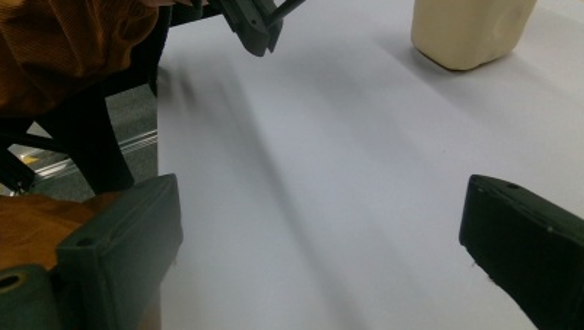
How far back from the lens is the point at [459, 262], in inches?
7.7 in
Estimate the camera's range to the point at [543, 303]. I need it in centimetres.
6.9 cm
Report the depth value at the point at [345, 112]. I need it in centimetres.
30.2 cm
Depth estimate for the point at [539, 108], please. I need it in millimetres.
267 mm
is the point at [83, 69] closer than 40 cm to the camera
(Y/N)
Y
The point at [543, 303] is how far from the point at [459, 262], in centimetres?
14.0 cm
